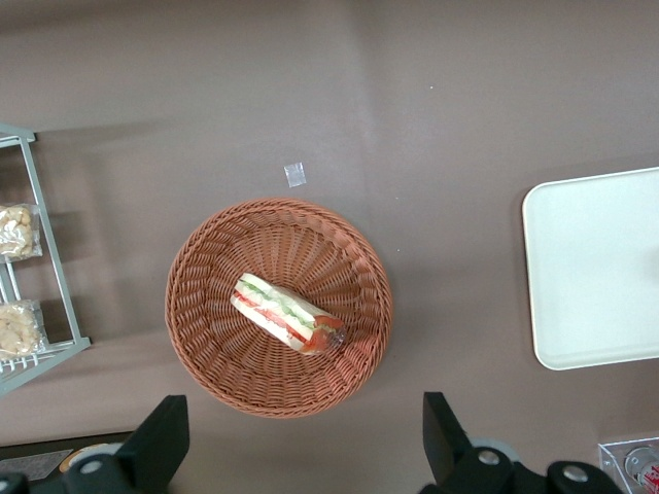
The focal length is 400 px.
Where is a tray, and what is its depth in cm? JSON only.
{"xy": [597, 268], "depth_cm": 54.7}
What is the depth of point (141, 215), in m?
0.564
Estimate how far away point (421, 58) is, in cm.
52.8
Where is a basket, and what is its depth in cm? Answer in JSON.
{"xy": [258, 382], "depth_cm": 56.5}
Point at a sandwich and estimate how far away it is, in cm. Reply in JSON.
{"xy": [285, 314], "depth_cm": 47.9}
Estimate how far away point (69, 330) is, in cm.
58.6
